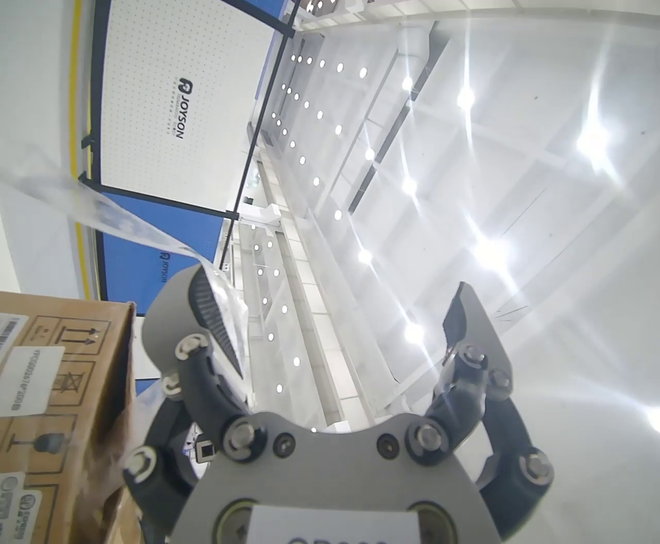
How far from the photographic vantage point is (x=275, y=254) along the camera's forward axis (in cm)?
637.6

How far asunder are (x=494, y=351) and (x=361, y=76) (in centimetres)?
622.5

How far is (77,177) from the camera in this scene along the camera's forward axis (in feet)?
5.814

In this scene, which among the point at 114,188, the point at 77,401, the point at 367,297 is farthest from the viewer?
the point at 367,297

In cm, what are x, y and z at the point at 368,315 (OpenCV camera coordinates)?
(67.9, 87.2, 505.1)

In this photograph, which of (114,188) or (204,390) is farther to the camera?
(114,188)

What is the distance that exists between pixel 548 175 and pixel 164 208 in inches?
172.64

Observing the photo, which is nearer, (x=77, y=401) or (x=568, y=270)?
(x=77, y=401)

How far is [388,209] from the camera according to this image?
4694 mm

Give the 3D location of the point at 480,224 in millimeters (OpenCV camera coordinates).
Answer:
(2135, -715, 3586)

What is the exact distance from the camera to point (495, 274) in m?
3.474

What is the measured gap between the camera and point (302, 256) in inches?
244.49

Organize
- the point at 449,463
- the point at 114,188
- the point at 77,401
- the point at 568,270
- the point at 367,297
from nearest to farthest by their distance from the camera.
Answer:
the point at 449,463 < the point at 77,401 < the point at 114,188 < the point at 568,270 < the point at 367,297

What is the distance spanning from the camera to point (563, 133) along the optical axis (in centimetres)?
279.7

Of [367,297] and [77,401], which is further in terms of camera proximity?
[367,297]

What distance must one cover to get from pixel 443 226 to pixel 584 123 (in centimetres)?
208.3

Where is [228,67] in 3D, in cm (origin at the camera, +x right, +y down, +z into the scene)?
(-79.3, -151.8, 173.6)

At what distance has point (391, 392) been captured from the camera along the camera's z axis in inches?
174.40

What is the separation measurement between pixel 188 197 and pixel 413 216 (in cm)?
347.8

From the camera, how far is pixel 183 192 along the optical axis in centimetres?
219.9

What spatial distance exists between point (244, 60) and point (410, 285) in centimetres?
381.8

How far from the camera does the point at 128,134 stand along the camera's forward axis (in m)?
1.790

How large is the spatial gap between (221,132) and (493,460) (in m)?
2.490
